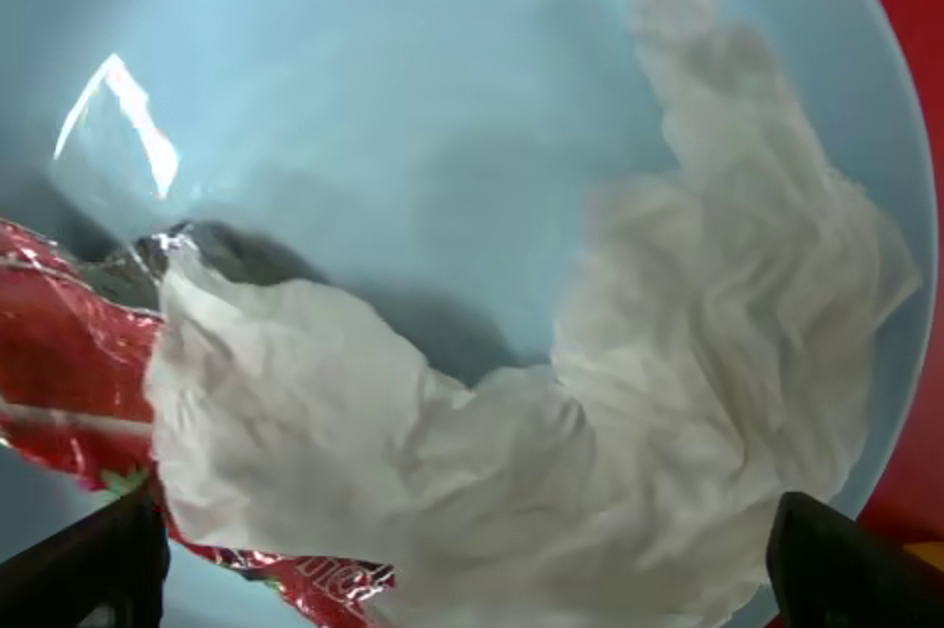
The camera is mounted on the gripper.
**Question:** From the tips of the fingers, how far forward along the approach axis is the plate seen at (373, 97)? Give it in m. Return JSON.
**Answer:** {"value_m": 0.058}

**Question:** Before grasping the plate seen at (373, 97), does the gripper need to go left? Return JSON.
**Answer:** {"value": true}

